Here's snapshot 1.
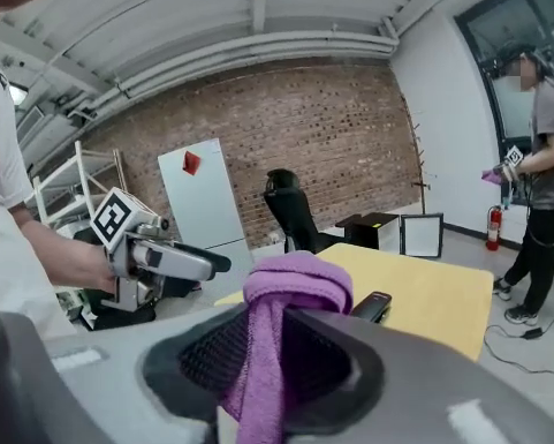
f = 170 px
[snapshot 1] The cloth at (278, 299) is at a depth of 0.10 meters.
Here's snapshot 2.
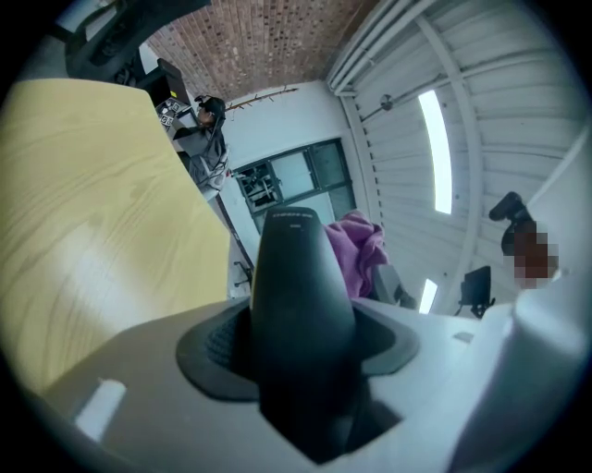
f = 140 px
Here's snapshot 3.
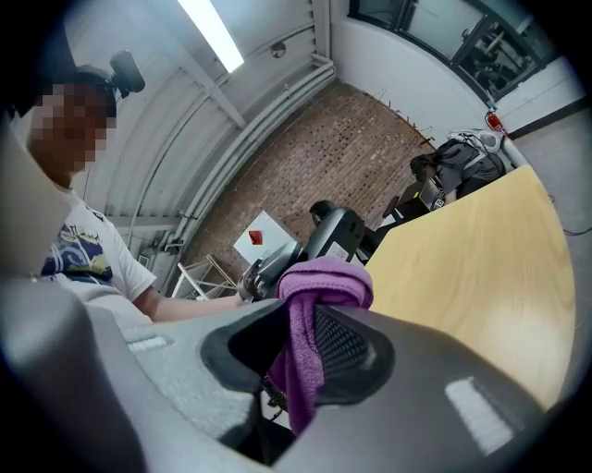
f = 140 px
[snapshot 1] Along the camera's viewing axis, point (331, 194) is 2.03 meters out.
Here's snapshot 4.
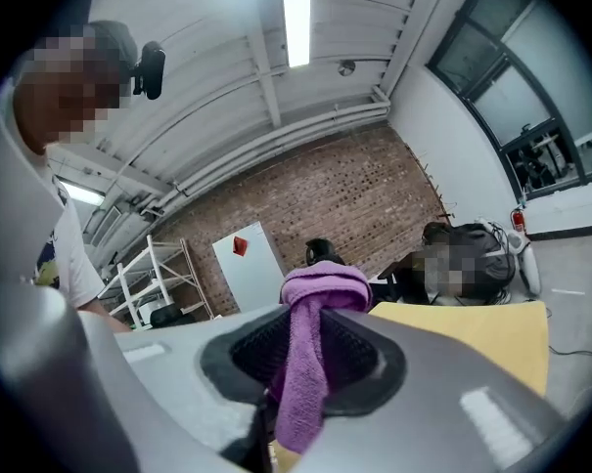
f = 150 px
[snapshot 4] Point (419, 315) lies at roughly 0.38 meters from the camera.
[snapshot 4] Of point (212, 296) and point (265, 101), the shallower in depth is point (265, 101).
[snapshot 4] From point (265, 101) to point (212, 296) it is 2.67 meters.
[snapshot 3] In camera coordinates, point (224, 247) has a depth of 2.12 meters.
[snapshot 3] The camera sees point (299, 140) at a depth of 1.84 meters.
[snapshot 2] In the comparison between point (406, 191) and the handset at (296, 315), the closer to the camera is the handset at (296, 315).
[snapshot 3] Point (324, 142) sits 1.79 meters from the camera.
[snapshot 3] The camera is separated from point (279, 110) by 1.58 meters.
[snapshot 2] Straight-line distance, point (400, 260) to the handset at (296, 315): 3.17 meters.
